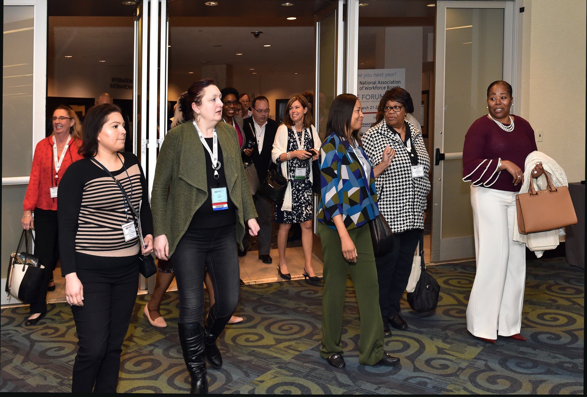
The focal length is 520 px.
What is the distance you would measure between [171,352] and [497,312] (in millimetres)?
2169

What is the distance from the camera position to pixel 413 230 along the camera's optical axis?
351 cm

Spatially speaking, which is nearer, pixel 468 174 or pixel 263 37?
pixel 468 174

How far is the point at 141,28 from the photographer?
4625mm

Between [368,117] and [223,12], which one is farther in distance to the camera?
[368,117]

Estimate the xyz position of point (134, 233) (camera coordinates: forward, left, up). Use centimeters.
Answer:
(235, 72, -16)

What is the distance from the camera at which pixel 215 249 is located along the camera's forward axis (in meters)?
2.72

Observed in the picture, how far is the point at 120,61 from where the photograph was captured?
546 inches

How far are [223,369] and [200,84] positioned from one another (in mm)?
1640

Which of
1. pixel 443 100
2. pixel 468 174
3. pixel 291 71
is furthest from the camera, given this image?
pixel 291 71

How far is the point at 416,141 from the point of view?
355cm

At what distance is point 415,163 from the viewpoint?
3.45 metres

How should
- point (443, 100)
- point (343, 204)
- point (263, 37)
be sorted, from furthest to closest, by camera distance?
point (263, 37) > point (443, 100) > point (343, 204)

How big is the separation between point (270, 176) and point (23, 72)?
90.2 inches

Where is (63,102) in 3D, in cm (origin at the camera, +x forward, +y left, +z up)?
(1434, 632, 263)

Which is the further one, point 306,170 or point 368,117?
point 368,117

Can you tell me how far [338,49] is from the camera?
208 inches

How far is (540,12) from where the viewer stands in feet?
19.3

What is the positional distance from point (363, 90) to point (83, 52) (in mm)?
8096

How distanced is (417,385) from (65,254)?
1.93 meters

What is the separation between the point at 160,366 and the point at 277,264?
266cm

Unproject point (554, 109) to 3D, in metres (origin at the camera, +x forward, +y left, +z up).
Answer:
(6.02, -3.01, 1.03)

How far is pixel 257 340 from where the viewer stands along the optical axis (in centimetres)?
355
